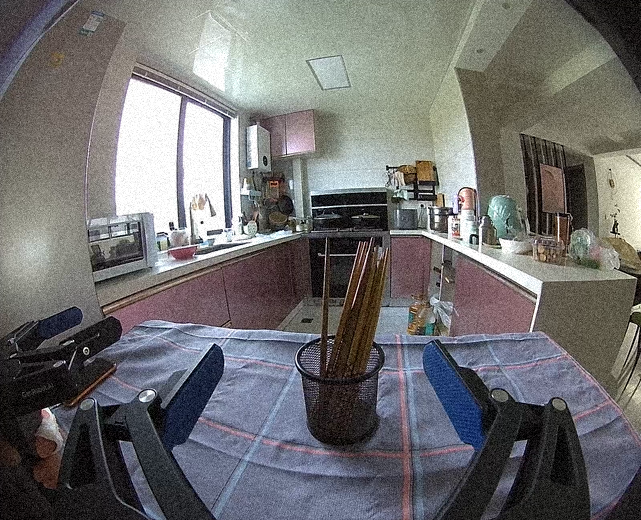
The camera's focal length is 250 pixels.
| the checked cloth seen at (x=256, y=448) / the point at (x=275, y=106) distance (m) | 2.83 |
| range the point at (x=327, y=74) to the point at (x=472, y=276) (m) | 1.96 |
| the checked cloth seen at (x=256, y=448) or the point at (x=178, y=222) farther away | point at (x=178, y=222) |
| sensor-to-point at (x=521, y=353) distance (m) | 0.30 |
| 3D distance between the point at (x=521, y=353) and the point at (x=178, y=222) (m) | 2.02 |
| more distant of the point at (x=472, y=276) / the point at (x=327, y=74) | point at (x=327, y=74) |
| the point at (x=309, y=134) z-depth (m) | 2.39 |
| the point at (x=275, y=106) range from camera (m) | 2.15 |
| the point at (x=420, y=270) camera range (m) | 2.24 |
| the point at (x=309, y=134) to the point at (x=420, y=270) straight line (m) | 1.88 |
